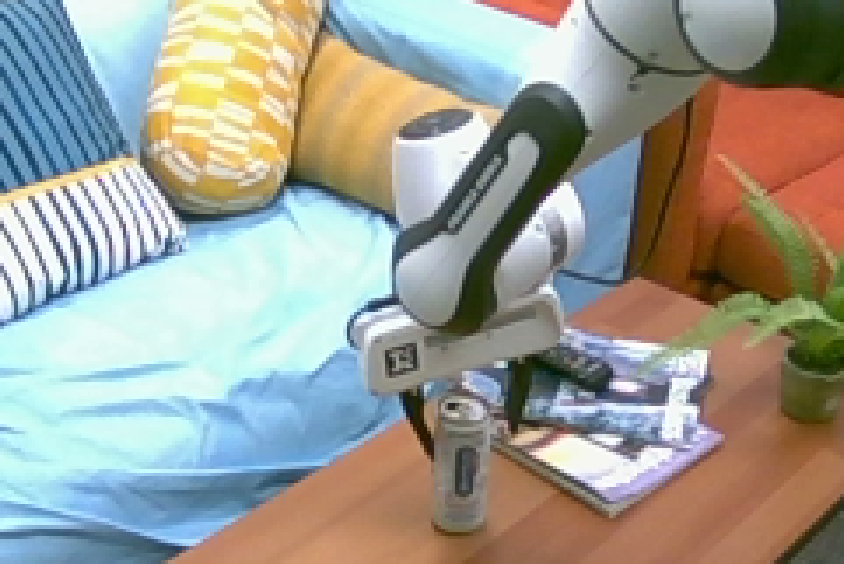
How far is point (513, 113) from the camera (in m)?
0.97
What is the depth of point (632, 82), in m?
0.93
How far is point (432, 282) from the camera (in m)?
1.08
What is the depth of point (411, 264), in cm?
109.2
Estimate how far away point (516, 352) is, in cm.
131.6
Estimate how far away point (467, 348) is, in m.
1.30
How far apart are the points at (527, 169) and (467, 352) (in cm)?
33.4
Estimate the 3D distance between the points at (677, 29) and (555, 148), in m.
0.12
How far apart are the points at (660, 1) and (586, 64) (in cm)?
7.4
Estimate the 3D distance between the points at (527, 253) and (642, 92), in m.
0.20
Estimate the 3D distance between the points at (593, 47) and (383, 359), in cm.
41.7
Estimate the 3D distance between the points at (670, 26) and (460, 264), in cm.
25.0
